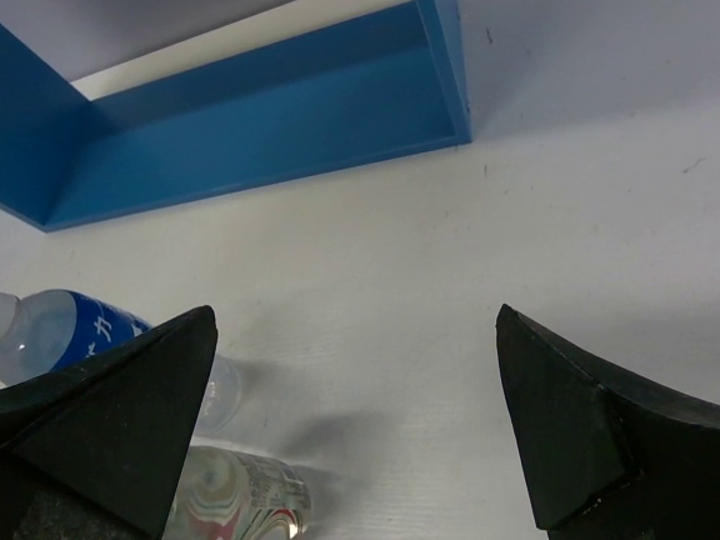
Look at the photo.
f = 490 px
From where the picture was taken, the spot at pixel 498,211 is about 38.4 cm away.
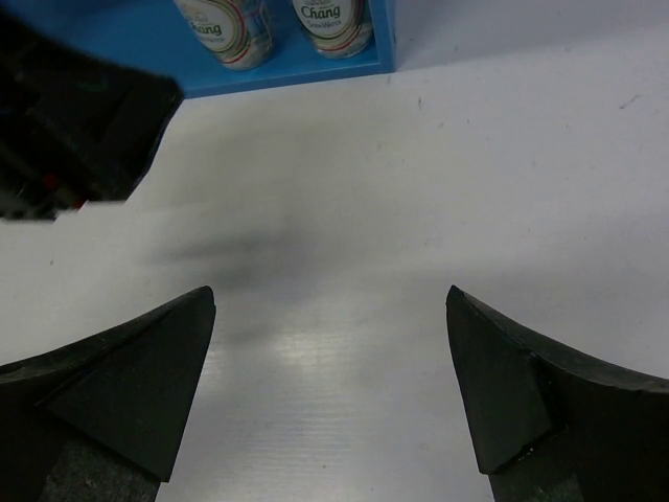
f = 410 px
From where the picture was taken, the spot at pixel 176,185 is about 35.6 cm away.
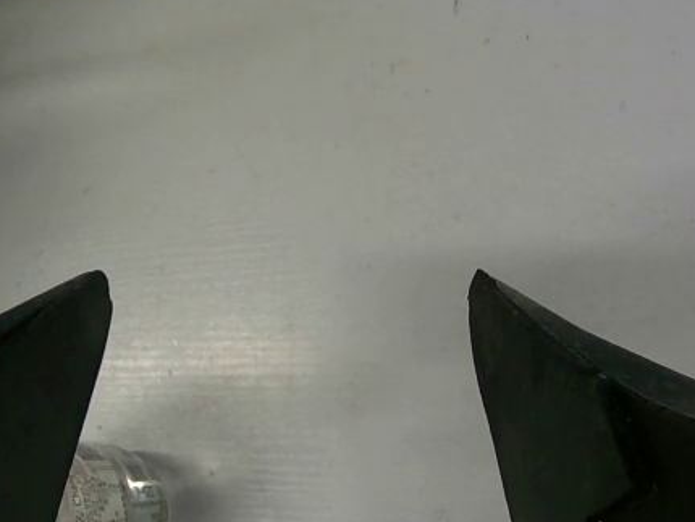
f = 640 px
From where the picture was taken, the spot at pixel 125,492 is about 23.8 cm away.
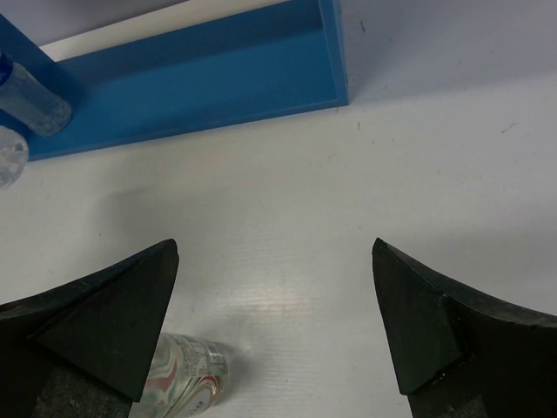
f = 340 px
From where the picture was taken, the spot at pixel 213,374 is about 28.1 cm away.
